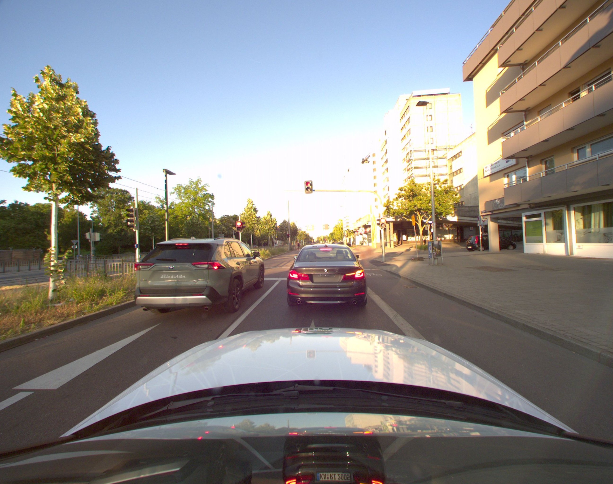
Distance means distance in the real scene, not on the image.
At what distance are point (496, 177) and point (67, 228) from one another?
274 ft

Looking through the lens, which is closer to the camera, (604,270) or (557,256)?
(604,270)

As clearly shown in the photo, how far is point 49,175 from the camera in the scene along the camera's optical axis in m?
6.40

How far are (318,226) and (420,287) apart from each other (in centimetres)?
6809

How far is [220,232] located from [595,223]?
7466cm

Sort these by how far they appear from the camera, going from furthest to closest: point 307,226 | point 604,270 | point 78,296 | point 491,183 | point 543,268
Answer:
point 307,226, point 491,183, point 543,268, point 604,270, point 78,296

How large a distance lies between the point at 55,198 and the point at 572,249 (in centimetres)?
2104

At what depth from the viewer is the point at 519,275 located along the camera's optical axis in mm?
7570

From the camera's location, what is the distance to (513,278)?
7.27 meters

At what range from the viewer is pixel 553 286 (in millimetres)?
5945

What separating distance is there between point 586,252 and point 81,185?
20.4 meters

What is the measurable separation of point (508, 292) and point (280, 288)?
624 cm

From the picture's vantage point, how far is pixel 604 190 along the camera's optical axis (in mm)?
10169

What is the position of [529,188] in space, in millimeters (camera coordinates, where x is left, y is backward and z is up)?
(-11542, -12082, 2716)

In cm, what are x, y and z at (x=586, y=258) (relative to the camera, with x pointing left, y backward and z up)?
(-1225, -1019, -80)

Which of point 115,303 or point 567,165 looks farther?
point 567,165

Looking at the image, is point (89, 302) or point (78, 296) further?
point (78, 296)

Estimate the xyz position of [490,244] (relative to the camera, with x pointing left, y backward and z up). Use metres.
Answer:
(-13.76, -17.57, -0.32)

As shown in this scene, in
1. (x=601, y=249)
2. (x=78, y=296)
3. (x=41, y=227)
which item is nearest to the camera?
(x=78, y=296)

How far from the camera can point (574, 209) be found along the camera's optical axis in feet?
38.4

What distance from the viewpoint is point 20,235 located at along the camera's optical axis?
3456 cm

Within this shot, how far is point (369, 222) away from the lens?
4790cm

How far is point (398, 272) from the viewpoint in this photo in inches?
396
